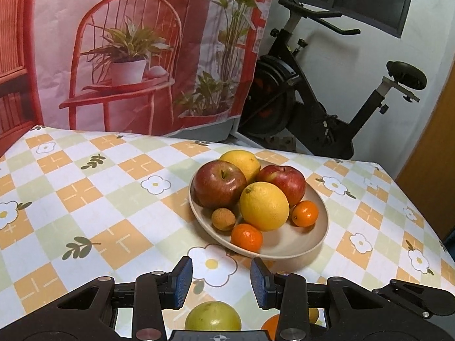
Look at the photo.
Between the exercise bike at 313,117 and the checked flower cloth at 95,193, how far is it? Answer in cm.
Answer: roughly 114.6 cm
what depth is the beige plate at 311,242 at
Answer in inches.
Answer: roughly 11.6 in
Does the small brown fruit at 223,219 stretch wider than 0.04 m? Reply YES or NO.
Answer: NO
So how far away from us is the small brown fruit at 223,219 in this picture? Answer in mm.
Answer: roughly 283 mm
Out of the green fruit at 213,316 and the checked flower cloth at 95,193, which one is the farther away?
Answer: the checked flower cloth
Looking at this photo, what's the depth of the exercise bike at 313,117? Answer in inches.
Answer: roughly 45.1 in
